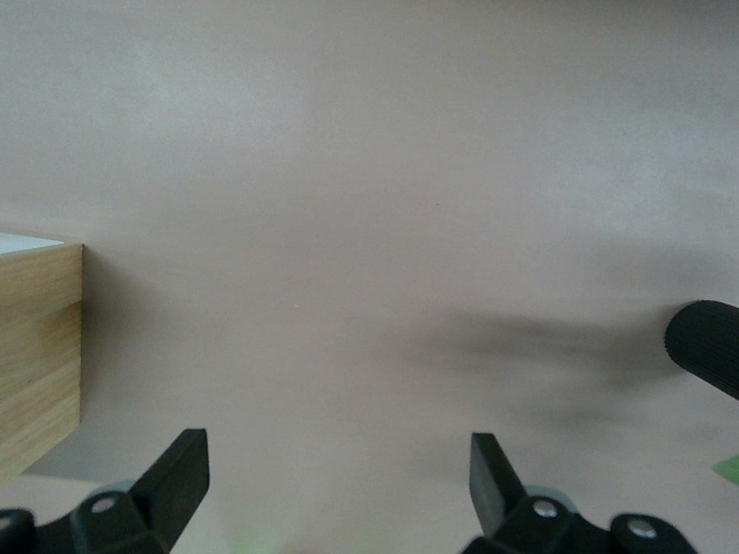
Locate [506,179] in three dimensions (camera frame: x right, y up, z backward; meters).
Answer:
(0.163, 0.121, -0.543)

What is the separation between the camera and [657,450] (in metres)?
0.613

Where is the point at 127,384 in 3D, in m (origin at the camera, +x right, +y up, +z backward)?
(-0.329, -0.143, -0.595)

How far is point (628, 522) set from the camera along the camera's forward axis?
0.096m

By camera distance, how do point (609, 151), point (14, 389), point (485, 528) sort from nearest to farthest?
1. point (485, 528)
2. point (14, 389)
3. point (609, 151)

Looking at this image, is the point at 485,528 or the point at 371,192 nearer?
the point at 485,528

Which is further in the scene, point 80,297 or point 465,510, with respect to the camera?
point 465,510

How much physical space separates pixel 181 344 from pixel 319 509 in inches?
11.91

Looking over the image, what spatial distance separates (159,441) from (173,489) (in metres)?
0.566

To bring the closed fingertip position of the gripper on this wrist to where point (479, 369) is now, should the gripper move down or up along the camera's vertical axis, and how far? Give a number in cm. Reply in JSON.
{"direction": "down", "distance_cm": 6.1}

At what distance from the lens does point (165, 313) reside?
57.6 centimetres

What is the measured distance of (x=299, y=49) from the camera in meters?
0.515

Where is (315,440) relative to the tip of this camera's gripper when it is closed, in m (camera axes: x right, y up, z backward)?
(-0.067, -0.162, -0.447)

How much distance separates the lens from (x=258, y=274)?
56.6cm

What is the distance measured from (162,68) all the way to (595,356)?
64.6 cm

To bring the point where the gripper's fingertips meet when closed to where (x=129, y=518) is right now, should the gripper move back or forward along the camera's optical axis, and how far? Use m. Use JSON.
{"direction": "back", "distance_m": 0.063}

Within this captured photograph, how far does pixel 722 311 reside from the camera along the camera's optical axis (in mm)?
530

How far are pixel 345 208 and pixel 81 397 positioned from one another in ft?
1.442

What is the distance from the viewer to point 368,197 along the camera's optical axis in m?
0.548

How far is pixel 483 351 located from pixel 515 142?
26.6 cm

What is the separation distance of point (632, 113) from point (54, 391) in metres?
0.775

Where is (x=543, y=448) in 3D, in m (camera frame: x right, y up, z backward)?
(0.236, -0.234, -0.613)

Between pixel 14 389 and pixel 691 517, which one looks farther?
pixel 691 517

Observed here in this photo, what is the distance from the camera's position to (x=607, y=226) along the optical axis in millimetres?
554

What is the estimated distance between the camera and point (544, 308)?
22.62 inches

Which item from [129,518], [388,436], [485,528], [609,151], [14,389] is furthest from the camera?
[388,436]

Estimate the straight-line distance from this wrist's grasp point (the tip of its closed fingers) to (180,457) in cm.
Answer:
5.6
